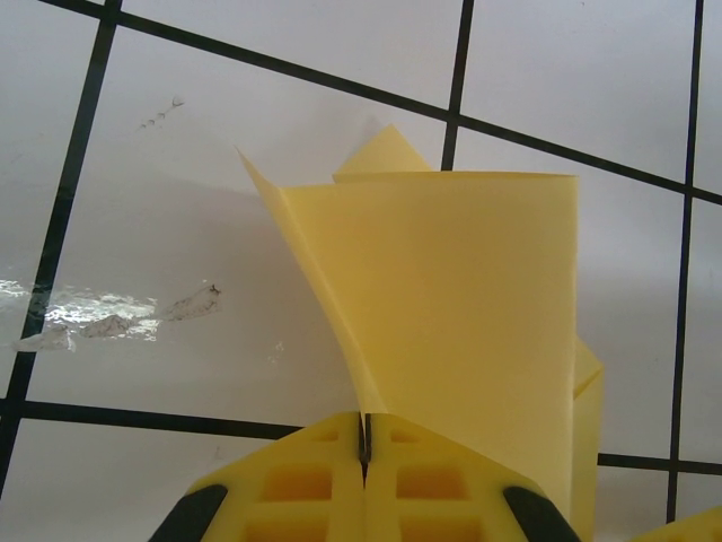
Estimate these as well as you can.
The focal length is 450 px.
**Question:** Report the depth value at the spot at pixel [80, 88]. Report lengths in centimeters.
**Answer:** Depth: 11.2 centimeters.

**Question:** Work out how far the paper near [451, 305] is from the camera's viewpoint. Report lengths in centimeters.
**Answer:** Maybe 12.5 centimeters.

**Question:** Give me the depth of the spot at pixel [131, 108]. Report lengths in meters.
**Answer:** About 0.115 meters from the camera.

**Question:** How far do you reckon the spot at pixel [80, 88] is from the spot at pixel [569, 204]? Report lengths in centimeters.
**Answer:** Best guess: 14.1 centimeters.

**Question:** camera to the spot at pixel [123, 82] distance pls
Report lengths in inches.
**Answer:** I'd say 4.5 inches.

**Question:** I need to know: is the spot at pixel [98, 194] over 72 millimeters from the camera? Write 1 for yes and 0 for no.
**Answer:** 1

